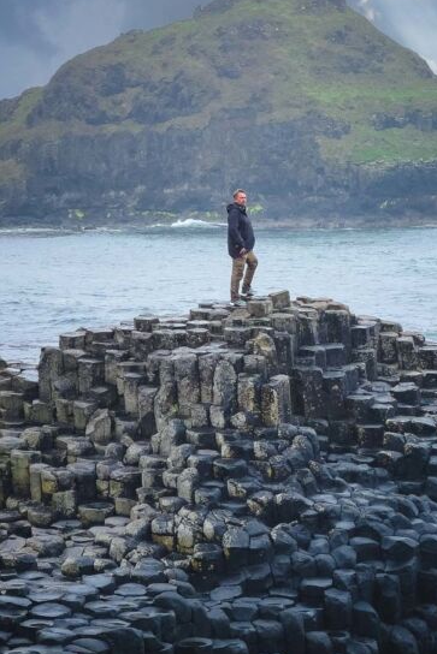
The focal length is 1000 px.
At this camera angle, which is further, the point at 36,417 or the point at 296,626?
the point at 36,417

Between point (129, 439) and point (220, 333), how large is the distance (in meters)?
3.02

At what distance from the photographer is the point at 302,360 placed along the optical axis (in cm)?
2020

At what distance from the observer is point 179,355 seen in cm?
1917

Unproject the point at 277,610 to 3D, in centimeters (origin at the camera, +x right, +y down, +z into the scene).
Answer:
(81, 387, 1410)

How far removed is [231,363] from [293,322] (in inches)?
90.6

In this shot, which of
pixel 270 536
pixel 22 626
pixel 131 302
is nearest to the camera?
pixel 22 626

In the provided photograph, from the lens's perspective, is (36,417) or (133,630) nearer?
(133,630)

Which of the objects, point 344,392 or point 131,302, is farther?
point 131,302

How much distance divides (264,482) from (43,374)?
656 centimetres

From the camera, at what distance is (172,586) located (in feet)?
45.4

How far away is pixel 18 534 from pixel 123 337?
5876 millimetres

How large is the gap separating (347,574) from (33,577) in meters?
4.49

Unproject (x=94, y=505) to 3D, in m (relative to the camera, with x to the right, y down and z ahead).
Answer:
(-2.11, 3.04, 17.54)

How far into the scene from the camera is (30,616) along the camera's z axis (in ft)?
41.0

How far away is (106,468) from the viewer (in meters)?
17.9

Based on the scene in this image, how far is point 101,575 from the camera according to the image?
14.0 metres

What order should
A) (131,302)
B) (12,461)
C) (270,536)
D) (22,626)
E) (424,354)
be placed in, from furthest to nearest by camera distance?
1. (131,302)
2. (424,354)
3. (12,461)
4. (270,536)
5. (22,626)

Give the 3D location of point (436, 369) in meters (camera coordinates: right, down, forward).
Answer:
(4.95, 0.97, 22.81)

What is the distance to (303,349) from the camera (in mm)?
20480

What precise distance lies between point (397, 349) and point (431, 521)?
690 centimetres

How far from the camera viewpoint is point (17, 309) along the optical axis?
6611 centimetres

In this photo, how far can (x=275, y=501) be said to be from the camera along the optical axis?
1605 centimetres
